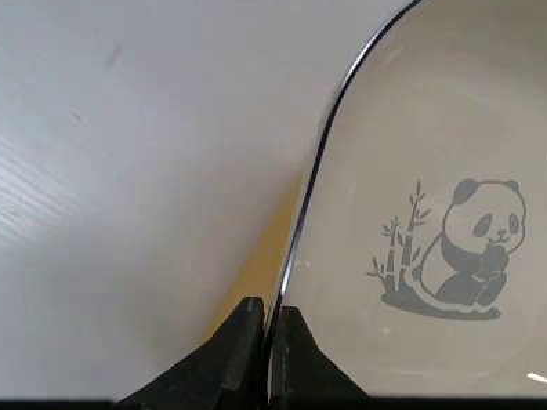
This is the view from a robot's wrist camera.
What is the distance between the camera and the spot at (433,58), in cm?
18.6 cm

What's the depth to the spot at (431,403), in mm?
33 mm

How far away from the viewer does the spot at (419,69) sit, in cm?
18.6 cm

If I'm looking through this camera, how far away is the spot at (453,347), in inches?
7.9 in

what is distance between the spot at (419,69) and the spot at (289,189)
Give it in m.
0.191 m

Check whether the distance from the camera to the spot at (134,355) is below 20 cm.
no

